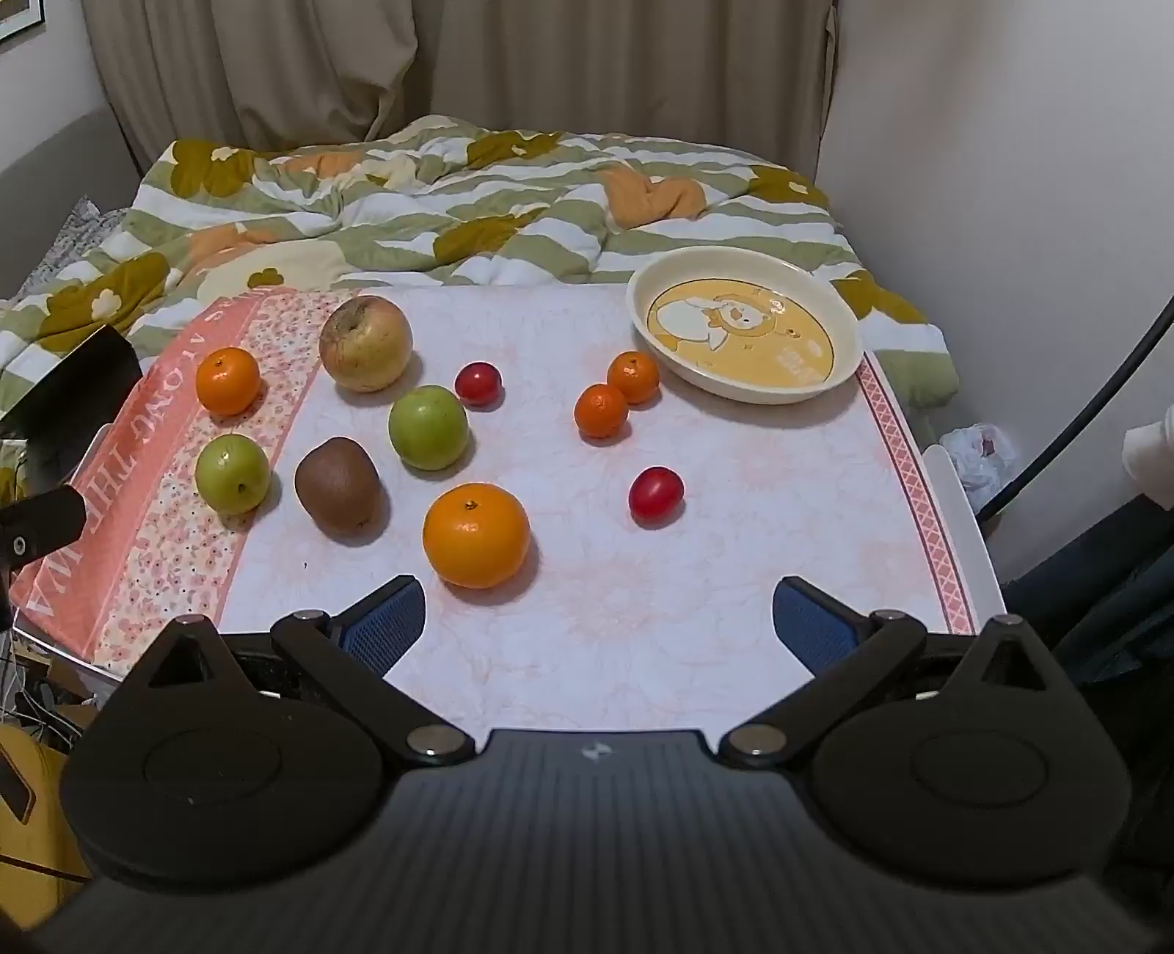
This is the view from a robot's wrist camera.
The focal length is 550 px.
Q1. Would you say the small shiny red tomato near [658, 492] is wider than 0.02m?
A) Yes
B) No
A1. A)

Q2. What's the minimum gripper opening that fits around the bigger orange near [475, 528]?
A) 0.02m
B) 0.03m
C) 0.06m
A2. C)

Q3. how far away is the smooth green apple near [230, 468] from the camera in this shot
A) 0.44m
B) 0.65m
C) 0.20m
D) 0.29m
A3. D)

Q4. farther from camera: the small shiny red tomato near [658, 492] or the bigger orange near [475, 528]?
A) the small shiny red tomato
B) the bigger orange
A4. A)

